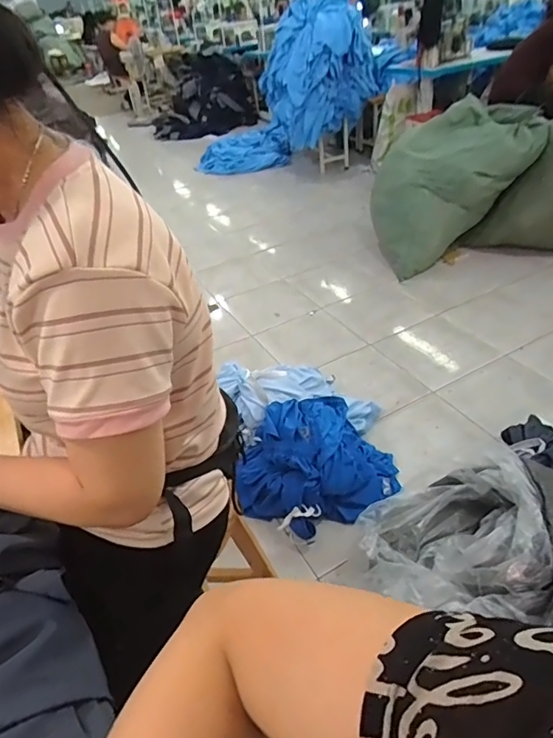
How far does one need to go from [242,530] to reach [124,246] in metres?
0.731

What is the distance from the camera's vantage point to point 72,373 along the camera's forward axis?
0.412 m

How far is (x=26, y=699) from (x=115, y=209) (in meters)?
0.441

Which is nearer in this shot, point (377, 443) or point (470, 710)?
point (470, 710)

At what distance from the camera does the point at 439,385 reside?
186.5 cm

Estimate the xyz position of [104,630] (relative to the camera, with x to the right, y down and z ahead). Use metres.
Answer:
(-0.202, 0.307, 0.575)

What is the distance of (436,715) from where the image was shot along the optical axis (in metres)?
0.169

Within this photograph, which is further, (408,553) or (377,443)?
(377,443)

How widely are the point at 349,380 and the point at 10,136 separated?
1.661 meters

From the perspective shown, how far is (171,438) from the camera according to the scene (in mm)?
550

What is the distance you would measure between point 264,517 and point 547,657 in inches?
55.16

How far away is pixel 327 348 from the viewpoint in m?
2.301

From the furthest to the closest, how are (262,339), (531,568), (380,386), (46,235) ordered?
(262,339) > (380,386) > (531,568) > (46,235)

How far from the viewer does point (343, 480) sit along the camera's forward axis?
4.851 feet

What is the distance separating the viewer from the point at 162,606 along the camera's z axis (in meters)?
0.610

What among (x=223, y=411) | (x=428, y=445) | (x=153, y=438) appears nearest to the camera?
(x=153, y=438)

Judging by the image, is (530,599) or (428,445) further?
(428,445)

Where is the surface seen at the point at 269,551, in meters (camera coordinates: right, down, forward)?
(-0.020, 0.530, 1.425)

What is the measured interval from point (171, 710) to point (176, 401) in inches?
13.44

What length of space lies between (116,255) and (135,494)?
0.767 feet

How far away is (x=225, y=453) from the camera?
682mm

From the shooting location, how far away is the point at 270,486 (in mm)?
1503

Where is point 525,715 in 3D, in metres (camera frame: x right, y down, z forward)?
(0.075, 0.104, 0.148)
